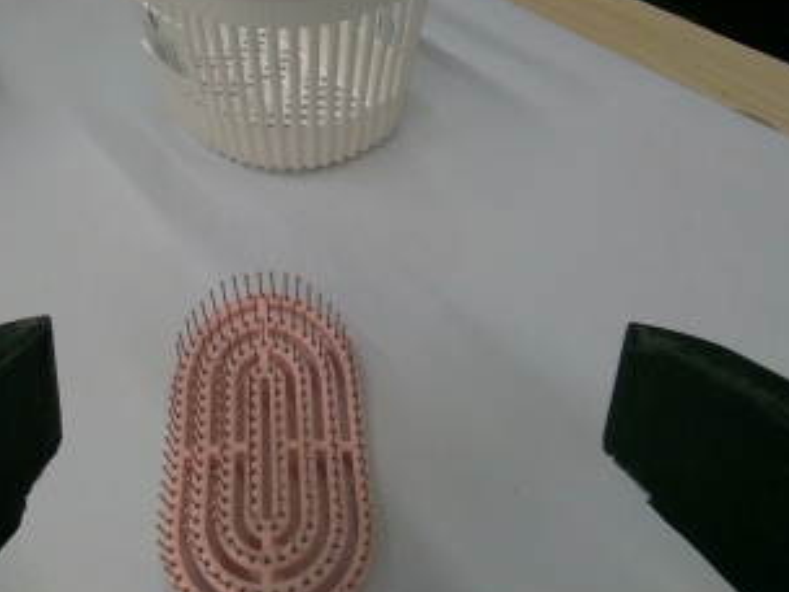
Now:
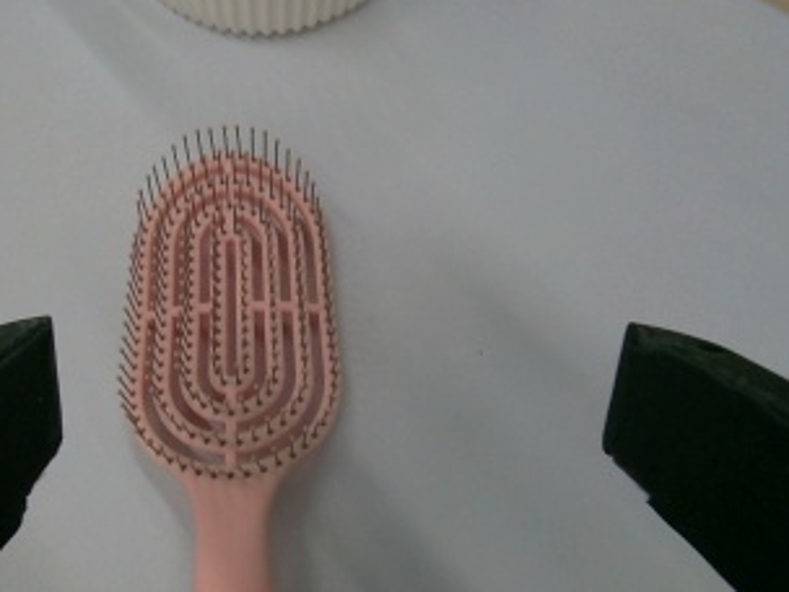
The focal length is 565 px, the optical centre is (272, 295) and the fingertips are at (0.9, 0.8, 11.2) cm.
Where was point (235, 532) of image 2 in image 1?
out of view
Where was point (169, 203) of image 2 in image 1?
[206, 340]
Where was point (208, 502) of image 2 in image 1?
out of view
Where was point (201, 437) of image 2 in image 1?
[237, 587]
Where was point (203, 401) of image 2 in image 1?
[239, 547]
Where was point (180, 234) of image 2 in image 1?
[216, 372]
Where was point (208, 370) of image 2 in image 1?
[244, 513]
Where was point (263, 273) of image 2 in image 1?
[296, 411]
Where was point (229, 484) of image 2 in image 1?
out of view
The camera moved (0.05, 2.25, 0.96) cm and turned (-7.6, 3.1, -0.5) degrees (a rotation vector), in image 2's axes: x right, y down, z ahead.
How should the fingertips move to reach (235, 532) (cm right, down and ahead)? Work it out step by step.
In image 1: out of view, so can't triangulate
Depth ≈ 15.4 cm
Right of the camera = (x - centre x) × depth / focal length = (235 - 272) × 15.4 / 565 = -1.0 cm
Down from the camera = (y - centre y) × depth / focal length = (532 - 295) × 15.4 / 565 = 6.5 cm
From the fingertips = (right, down, depth) - fingertips = (-1.0, 6.5, 15.4) - (0.9, 0.8, 11.2) = (-1.9, 5.7, 4.2) cm
Would closing now pinch that exact spot? no
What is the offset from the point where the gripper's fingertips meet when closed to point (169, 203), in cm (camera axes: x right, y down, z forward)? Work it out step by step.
In image 1: (206, 340)
Lens distortion: small
Corrected for the turn = (206, 340) rotated by (7.6, -3.1, 0.5) degrees = (175, 264)
Disparity in y = 264 - 203 = 61 px
Pixels from centre = 264 - 295 = -31 px
Depth = (focal length × move down - pixels from centre × move ahead) / disparity = (565 × 2.25 - (-31) × 0.96) / 61 = (1271.25 - (-29.76)) / 61 = 1301.01 / 61 = 21.3 cm
Right of the camera = (x - centre x) × depth / focal length = (169 - 272) × 21.3 / 565 = -3.9 cm
Down from the camera = (y - centre y) × depth / focal length = (203 - 295) × 21.3 / 565 = -3.5 cm
From the fingertips = (right, down, depth) - fingertips = (-3.9, -3.5, 21.3) - (0.9, 0.8, 11.2) = (-4.8, -4.3, 10.1) cm
Would closing now pinch that exact spot? no
